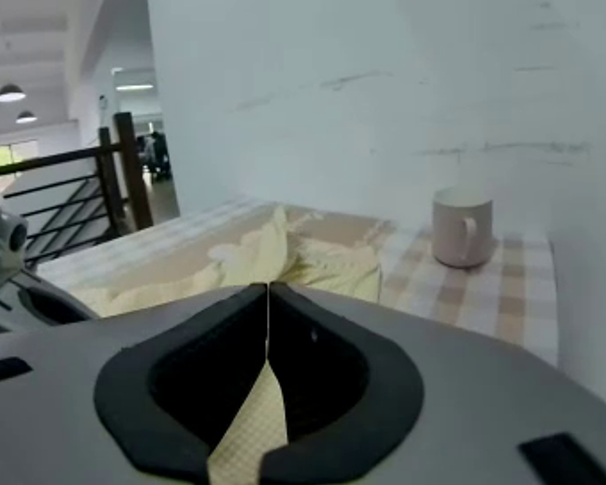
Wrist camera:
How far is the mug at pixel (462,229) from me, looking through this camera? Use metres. 0.33 metres
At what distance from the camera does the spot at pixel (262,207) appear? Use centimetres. 72 centimetres
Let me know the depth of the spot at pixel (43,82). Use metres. 3.12 metres
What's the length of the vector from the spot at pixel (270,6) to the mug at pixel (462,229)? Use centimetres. 62 centimetres
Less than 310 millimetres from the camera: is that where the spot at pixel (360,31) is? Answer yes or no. no
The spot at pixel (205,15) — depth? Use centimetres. 61 centimetres
